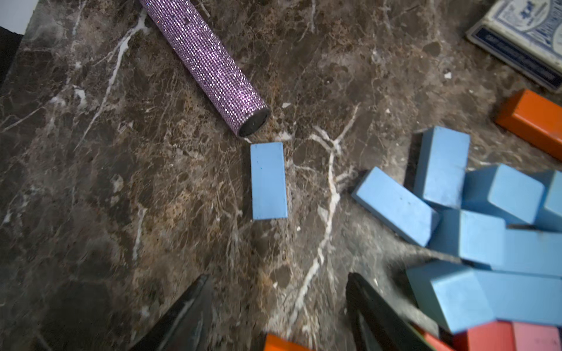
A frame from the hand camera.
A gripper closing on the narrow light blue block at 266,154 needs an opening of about 0.028 metres.
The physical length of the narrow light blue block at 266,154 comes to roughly 0.060 metres.
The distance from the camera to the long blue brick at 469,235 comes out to 0.133 metres.
